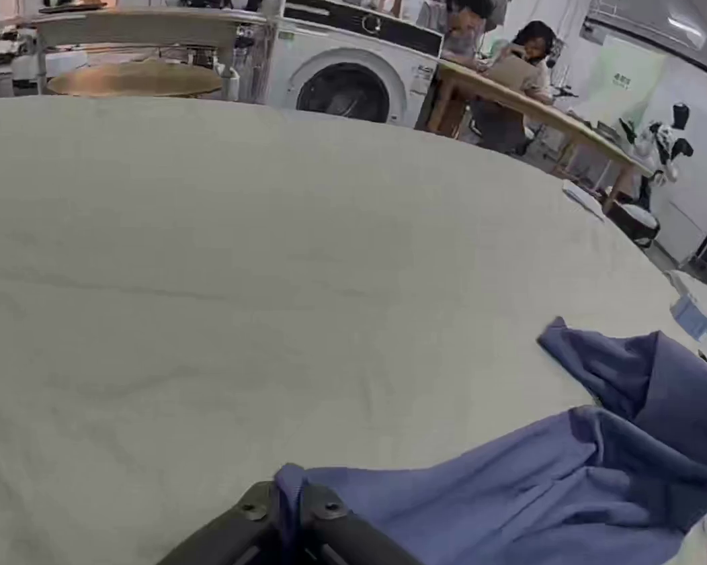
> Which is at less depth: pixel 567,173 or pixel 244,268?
pixel 244,268
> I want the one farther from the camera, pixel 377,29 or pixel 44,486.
pixel 377,29
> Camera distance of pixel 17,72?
200.8cm
